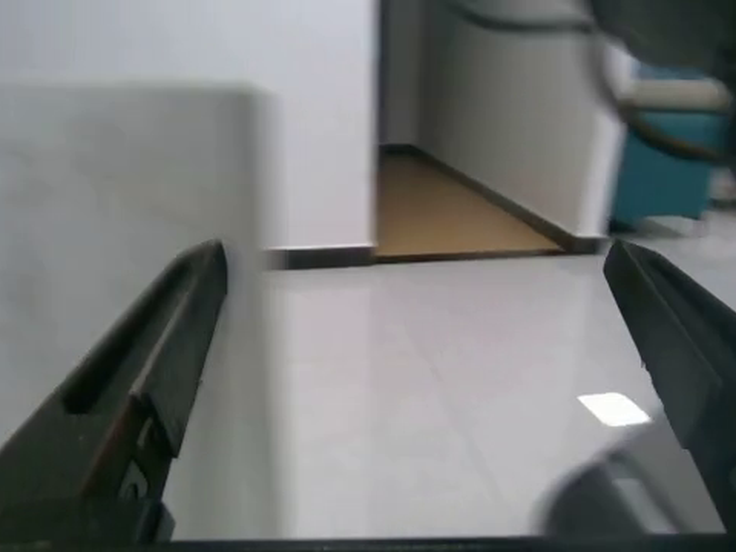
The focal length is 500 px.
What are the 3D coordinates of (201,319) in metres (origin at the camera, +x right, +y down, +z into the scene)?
(-0.037, 0.010, 0.112)

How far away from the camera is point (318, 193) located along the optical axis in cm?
145.2

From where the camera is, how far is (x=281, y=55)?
1344mm

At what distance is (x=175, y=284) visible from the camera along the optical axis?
0.356 ft

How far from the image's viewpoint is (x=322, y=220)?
1.456 m

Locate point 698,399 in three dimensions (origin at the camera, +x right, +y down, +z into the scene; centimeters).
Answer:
(5.9, 2.2, 8.6)

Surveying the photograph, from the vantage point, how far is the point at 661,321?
98 mm

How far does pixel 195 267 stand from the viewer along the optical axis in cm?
11.5

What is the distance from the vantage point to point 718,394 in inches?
3.19

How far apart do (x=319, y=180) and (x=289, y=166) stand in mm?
94

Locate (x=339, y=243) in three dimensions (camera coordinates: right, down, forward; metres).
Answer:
(-0.083, -0.097, 1.464)

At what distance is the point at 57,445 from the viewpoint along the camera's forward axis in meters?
0.075

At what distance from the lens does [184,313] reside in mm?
102
